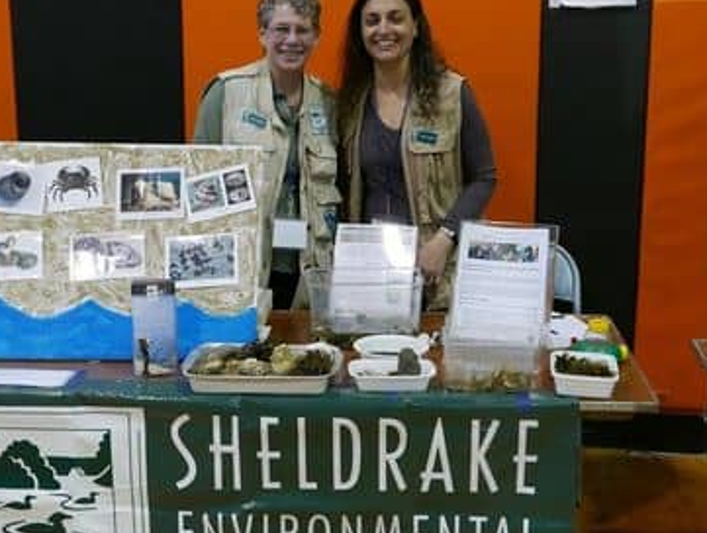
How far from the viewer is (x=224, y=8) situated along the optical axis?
10.9 ft

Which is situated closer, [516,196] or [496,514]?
[496,514]

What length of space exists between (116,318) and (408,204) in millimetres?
827

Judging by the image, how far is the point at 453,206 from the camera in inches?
104

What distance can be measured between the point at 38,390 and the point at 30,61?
175 centimetres

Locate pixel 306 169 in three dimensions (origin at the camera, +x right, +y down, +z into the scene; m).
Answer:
(-0.12, -0.24, 2.61)

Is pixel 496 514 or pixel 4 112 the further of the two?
pixel 4 112

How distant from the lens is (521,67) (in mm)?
3309

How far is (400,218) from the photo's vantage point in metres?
2.64

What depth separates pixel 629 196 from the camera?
3385mm

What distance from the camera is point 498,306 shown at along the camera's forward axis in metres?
2.14

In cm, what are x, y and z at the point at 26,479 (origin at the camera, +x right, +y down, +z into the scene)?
(-65, 42, 205)

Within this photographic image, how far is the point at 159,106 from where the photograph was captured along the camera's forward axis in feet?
11.2

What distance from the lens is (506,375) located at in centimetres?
205

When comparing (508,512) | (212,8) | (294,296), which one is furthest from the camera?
(212,8)

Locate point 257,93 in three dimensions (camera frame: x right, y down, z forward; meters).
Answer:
(-0.24, -0.43, 2.58)

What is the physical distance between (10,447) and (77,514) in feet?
0.62

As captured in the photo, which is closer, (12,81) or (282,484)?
(282,484)

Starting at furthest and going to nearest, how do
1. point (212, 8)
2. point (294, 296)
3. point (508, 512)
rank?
point (212, 8) > point (294, 296) > point (508, 512)

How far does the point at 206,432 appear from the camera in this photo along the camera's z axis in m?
2.00

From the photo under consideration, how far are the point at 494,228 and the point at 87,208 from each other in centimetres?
87

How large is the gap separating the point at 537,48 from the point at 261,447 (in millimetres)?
1813

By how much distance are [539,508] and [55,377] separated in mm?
984
